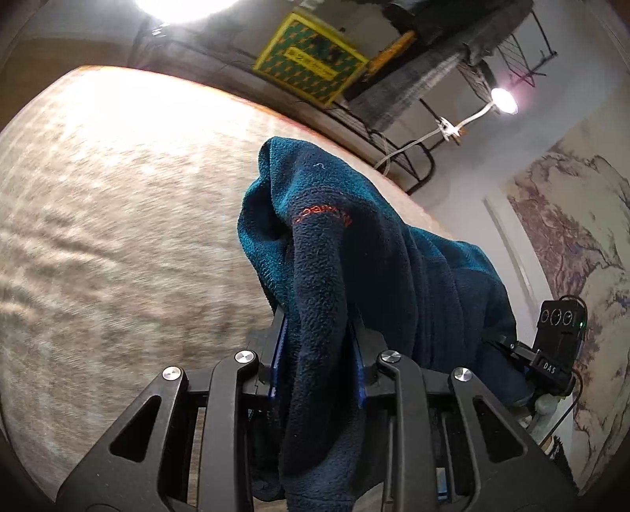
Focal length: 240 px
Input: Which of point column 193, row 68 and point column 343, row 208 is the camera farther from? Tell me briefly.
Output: Point column 193, row 68 is deeper.
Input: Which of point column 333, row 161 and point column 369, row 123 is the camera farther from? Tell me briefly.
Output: Point column 369, row 123 is deeper.
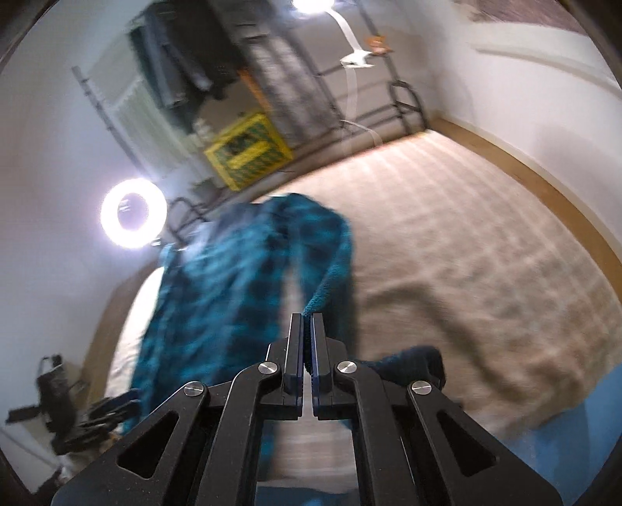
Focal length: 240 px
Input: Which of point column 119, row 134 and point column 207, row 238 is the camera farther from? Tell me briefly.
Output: Point column 119, row 134 is deeper.
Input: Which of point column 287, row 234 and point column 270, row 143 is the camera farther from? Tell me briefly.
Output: Point column 270, row 143 is deeper.
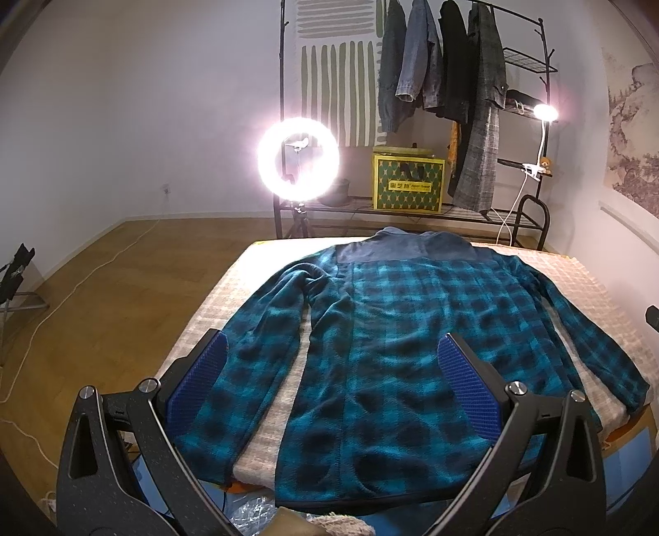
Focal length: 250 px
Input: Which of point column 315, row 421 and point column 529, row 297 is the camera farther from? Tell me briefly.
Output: Point column 529, row 297 is deeper.
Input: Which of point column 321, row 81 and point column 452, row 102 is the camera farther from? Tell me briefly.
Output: Point column 321, row 81 is deeper.
